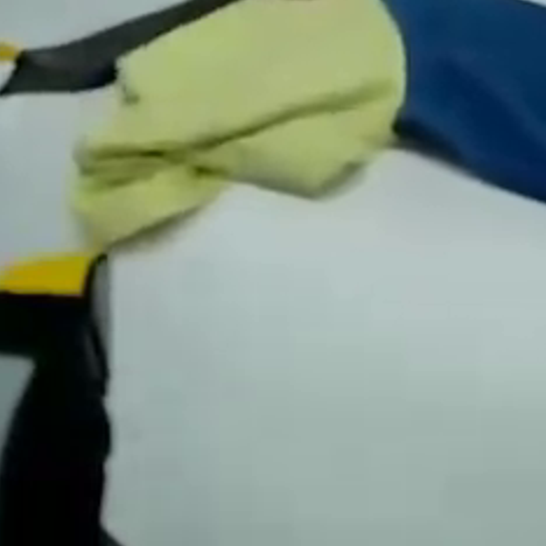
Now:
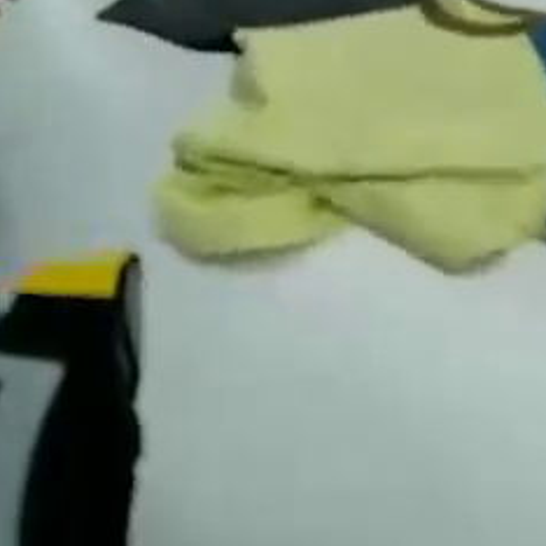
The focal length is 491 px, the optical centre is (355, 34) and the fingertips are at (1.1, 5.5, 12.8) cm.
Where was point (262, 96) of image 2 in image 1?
[134, 96]
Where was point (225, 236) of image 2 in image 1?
[126, 221]
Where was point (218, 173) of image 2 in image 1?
[106, 169]
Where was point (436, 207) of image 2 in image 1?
[294, 145]
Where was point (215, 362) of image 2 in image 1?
[139, 330]
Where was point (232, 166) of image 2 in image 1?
[116, 159]
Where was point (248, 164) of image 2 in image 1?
[128, 154]
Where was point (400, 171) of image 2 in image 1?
[257, 123]
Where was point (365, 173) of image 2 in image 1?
[228, 134]
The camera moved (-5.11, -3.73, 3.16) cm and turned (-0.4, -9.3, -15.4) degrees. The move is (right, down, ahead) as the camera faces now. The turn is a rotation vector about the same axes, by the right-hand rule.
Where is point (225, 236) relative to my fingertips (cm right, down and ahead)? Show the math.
Same point in image 1: (126, 221)
Lens distortion: large, but it has little effect on this depth
Corrected for the turn = (126, 221) rotated by (0.4, 9.3, 15.4) degrees = (179, 152)
Parallax in y = 152 - 236 = -84 px
Pixels from centre = 152 - 34 = 118 px
Depth = (focal length * move down - pixels from centre * move ahead) / parallax = (491 * (-3.73) - 118 * 3.16) / (-84) = (-1831.43 - 372.88) / (-84) = -2204.31 / (-84) = 26.2 cm
Right of the camera ≈ -7.6 cm
Down from the camera ≈ 11.8 cm
Offset = (right, down, depth) - fingertips = (-7.6, 11.8, 26.2) - (1.1, 5.5, 12.8) = (-8.7, 6.3, 13.4) cm
Between the fingers? no
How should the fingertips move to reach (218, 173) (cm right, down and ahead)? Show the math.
Same point in image 1: (106, 169)
Lens distortion: large, but it has little effect on this depth
Corrected for the turn = (106, 169) rotated by (0.4, 9.3, 15.4) degrees = (175, 100)
Parallax in y = 100 - 173 = -73 px
Pixels from centre = 100 - 34 = 66 px
Depth = (focal length * move down - pixels from centre * move ahead) / parallax = (491 * (-3.73) - 66 * 3.16) / (-73) = (-1831.43 - 208.56) / (-73) = -2039.99 / (-73) = 27.9 cm
Right of the camera ≈ -8.2 cm
Down from the camera ≈ 8.4 cm
Offset = (right, down, depth) - fingertips = (-8.2, 8.4, 27.9) - (1.1, 5.5, 12.8) = (-9.3, 2.9, 15.1) cm
Between the fingers? no
